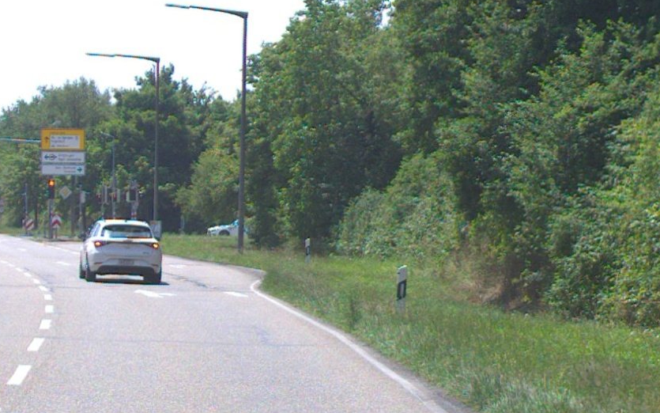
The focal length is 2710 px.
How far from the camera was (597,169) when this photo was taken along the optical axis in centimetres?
4674

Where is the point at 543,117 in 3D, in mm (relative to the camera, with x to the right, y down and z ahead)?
(3815, -1574, 48594)

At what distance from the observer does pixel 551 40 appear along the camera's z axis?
49684mm

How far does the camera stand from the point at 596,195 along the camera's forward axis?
46.7 meters

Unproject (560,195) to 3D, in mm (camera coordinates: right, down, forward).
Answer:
(3954, -177, 46546)

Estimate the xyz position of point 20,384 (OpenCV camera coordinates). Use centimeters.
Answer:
(-280, 159, 2438)

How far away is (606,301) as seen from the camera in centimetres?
4361

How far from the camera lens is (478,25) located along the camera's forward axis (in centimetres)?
5310

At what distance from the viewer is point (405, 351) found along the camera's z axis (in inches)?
1259

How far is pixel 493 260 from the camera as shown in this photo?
209 ft

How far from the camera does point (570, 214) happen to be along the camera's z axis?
46.4 meters

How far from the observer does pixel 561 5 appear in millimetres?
51435
